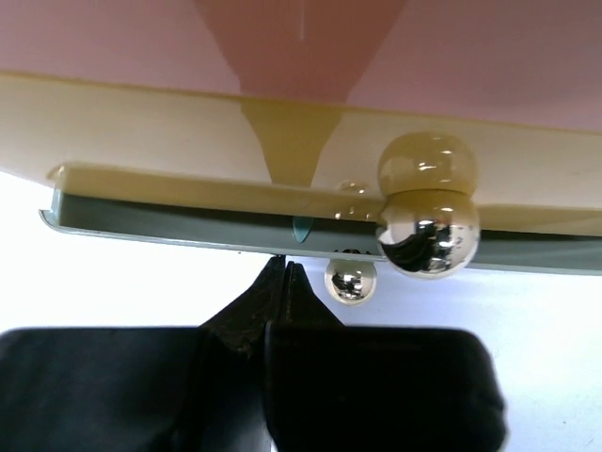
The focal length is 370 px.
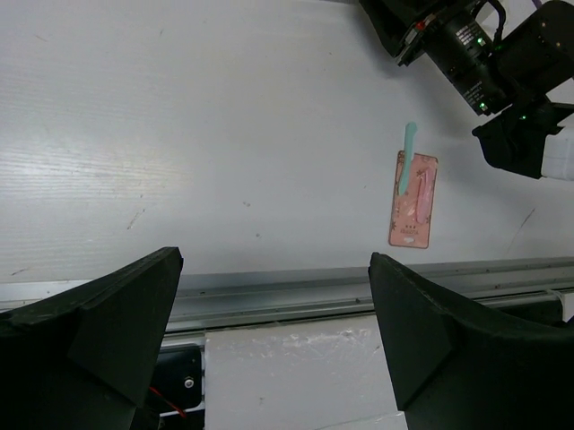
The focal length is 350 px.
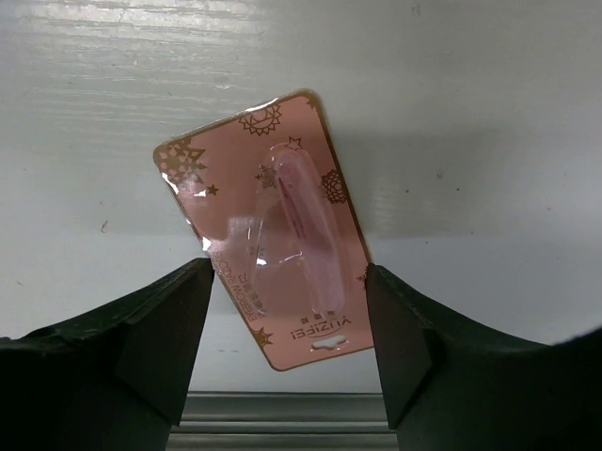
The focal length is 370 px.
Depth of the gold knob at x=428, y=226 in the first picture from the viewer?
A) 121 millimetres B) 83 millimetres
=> B
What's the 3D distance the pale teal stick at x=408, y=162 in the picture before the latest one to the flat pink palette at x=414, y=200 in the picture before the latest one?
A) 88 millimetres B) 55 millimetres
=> B
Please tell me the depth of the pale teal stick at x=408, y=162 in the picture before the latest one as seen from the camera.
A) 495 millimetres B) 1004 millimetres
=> A
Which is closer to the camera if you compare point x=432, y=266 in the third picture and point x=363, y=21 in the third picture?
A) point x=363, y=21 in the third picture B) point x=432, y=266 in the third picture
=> A
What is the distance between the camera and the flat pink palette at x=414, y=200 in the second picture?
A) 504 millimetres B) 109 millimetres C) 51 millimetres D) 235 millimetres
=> A
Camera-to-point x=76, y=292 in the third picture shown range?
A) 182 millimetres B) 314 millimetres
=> A
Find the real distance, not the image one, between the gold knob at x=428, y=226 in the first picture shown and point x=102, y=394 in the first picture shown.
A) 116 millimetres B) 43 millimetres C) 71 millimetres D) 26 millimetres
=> C
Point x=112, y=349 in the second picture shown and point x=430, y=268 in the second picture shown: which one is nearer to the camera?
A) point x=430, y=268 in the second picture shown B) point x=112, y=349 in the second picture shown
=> B
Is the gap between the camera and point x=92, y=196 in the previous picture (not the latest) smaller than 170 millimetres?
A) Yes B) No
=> B
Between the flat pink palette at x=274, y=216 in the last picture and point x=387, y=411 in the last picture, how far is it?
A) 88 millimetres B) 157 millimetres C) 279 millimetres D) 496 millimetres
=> A
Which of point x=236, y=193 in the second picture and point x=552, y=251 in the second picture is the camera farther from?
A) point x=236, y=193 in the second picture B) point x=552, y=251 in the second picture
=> B
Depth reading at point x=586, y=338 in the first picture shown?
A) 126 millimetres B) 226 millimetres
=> B
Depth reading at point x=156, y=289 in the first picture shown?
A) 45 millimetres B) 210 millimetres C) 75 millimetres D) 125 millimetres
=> B
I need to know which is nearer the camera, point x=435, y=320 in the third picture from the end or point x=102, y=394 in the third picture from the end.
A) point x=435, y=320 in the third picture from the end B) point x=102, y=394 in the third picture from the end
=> B
